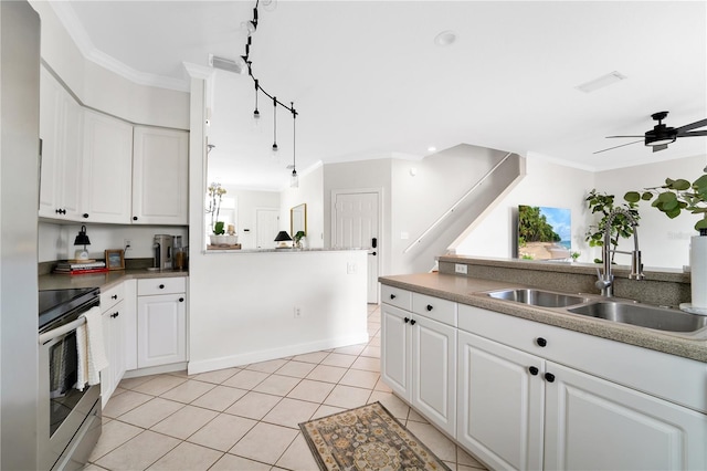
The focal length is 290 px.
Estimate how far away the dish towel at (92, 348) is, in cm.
135.4
